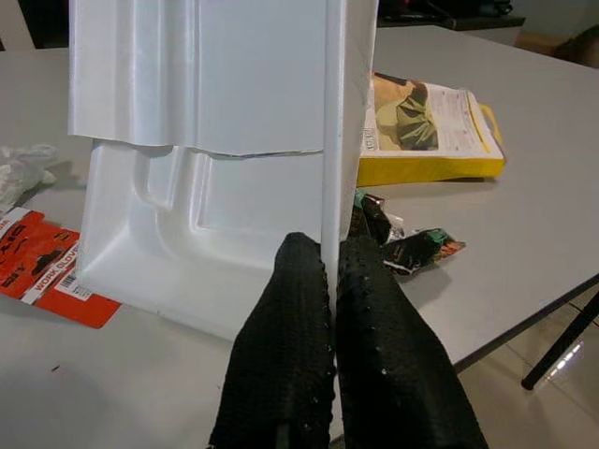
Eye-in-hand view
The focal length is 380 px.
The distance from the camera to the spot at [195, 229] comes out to 6.3 inches.
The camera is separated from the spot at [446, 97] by 13.2 inches.
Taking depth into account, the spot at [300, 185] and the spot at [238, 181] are 1.1 inches apart.
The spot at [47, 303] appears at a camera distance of 8.0 inches.
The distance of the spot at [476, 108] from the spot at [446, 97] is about 1.5 inches.
